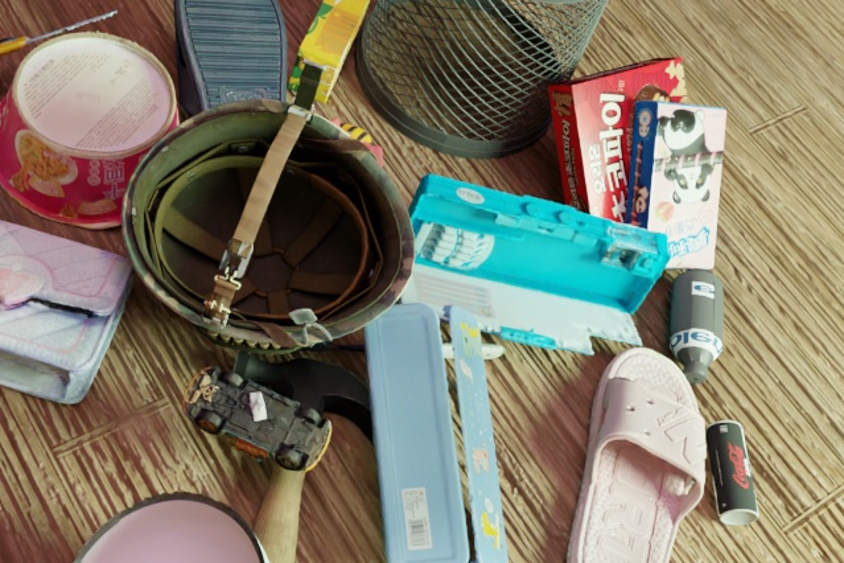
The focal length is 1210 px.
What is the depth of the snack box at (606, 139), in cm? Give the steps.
Edge pixels: (619, 68), (618, 222)
Physical size ≈ 14.6 cm
Apparent size = √((619 − 618)² + (222 − 68)²) = 154 px
Depth = focal length × physical size / apparent size = 1210 × 14.6 / 154 = 114.7 cm
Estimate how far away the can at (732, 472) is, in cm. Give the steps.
Edge pixels: (723, 420), (739, 525)
Physical size ≈ 9.0 cm
Apparent size = √((739 − 723)² + (525 − 420)²) = 106 px
Depth = focal length × physical size / apparent size = 1210 × 9.0 / 106 = 102.7 cm
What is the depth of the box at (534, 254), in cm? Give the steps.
Edge pixels: (410, 204), (661, 276)
Physical size ≈ 22.5 cm
Apparent size = √((661 − 410)² + (276 − 204)²) = 261 px
Depth = focal length × physical size / apparent size = 1210 × 22.5 / 261 = 104.3 cm
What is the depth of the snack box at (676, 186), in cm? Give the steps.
Edge pixels: (682, 103), (668, 269)
Physical size ≈ 15.5 cm
Apparent size = √((682 − 668)² + (269 − 103)²) = 167 px
Depth = focal length × physical size / apparent size = 1210 × 15.5 / 167 = 112.3 cm
